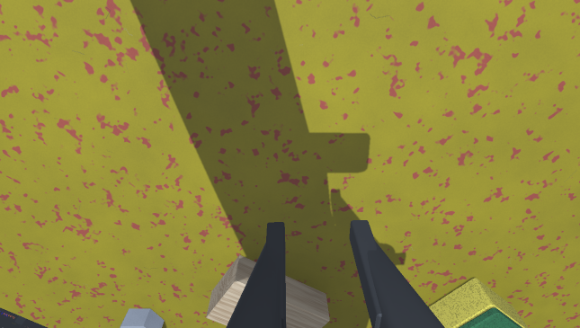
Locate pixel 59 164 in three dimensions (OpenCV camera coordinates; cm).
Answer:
(-15.3, 0.0, 21.8)

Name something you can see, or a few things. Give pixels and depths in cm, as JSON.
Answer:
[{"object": "block", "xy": [298, 304], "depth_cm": 25.3}, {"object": "nut", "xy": [142, 323], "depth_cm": 27.3}, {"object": "sponge", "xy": [483, 324], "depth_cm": 25.0}]

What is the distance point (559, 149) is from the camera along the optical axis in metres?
0.221

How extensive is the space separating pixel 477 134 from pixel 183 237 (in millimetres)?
216

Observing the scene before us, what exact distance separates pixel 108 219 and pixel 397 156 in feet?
0.685

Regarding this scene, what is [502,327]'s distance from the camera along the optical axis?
25.2 cm

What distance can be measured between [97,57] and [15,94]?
0.059 meters

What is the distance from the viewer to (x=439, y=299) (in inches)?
11.35

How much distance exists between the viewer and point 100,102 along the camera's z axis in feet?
0.651

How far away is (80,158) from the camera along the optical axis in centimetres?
21.6

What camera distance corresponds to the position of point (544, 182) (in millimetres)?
233

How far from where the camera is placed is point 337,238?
253 millimetres

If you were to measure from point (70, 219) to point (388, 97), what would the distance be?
0.236 meters

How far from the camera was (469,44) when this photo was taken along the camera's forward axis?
18.8 centimetres

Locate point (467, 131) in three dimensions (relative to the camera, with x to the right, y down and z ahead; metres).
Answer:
(0.112, -0.020, 0.213)
